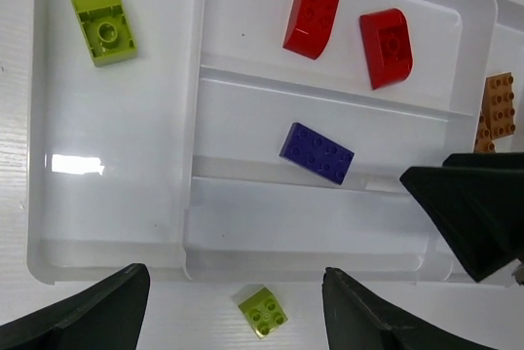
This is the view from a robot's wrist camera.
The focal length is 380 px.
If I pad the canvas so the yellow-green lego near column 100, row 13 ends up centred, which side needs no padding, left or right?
right

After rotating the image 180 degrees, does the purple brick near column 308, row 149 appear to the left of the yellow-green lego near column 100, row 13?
yes

